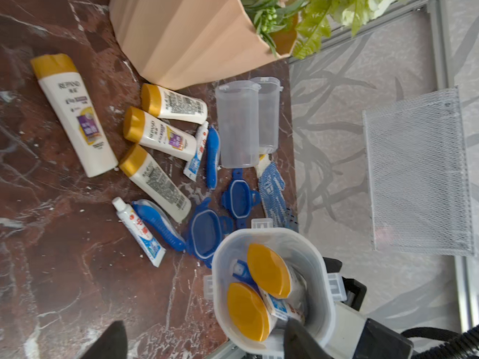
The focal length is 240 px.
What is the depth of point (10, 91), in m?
0.234
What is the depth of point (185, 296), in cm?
39.1
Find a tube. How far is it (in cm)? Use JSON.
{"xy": [60, 80], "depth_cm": 24.6}
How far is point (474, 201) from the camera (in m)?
0.588
